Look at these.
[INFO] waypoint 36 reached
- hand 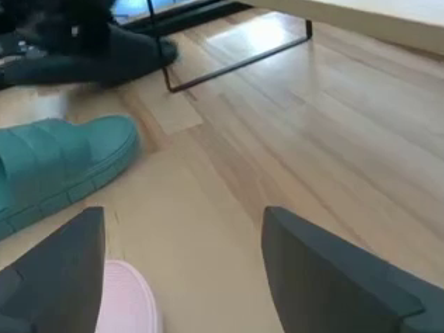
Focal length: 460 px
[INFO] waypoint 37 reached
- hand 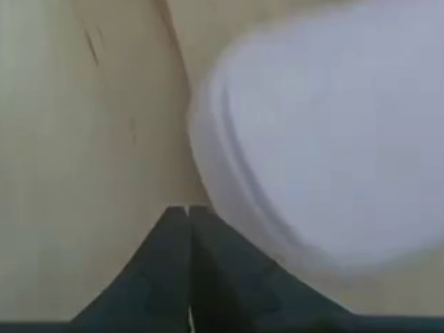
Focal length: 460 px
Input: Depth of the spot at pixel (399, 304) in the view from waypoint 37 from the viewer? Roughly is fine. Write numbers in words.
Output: One hundred sixty-four millimetres.
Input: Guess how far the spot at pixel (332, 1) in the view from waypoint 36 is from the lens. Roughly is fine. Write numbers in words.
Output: Two hundred fifty-three millimetres.
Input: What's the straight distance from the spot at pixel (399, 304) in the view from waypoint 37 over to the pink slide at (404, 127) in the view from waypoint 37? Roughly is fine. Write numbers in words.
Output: Sixty millimetres.
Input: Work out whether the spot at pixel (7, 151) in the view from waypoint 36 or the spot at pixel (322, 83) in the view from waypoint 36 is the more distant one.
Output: The spot at pixel (322, 83) in the view from waypoint 36.
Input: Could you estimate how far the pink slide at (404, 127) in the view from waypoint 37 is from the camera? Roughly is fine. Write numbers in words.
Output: One hundred seventy millimetres.
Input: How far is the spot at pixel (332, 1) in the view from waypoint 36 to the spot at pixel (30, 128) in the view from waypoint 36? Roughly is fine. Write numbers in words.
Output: Two hundred sixty-nine millimetres.
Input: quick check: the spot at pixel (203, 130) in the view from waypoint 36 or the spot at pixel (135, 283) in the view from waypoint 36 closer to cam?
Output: The spot at pixel (135, 283) in the view from waypoint 36.
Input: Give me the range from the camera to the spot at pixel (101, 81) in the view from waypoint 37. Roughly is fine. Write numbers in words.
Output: One hundred fifty-two millimetres.
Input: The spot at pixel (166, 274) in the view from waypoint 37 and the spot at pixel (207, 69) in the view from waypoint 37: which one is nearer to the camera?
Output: The spot at pixel (166, 274) in the view from waypoint 37.
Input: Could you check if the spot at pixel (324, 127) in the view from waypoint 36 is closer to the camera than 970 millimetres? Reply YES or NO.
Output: YES.
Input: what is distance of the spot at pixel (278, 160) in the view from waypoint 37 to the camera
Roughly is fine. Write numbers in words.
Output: One hundred forty-six millimetres.
